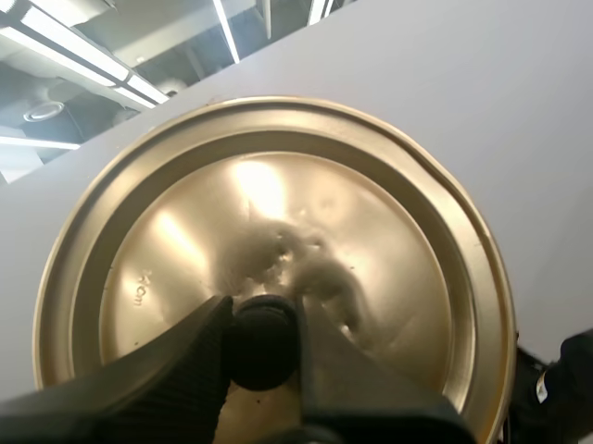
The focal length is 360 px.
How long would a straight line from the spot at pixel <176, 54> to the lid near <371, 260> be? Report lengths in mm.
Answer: roughly 3262 mm
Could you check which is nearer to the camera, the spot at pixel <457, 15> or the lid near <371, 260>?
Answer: the lid near <371, 260>
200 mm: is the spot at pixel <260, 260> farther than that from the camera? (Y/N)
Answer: N
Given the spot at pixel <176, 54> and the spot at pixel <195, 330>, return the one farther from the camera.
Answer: the spot at pixel <176, 54>
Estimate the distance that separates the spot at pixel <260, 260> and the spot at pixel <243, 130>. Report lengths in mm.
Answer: roughly 51 mm
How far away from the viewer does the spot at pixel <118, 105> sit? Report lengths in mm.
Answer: roughly 2795 mm
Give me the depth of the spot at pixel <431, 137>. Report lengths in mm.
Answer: roughly 491 mm
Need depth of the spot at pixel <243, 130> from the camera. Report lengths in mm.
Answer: roughly 138 mm
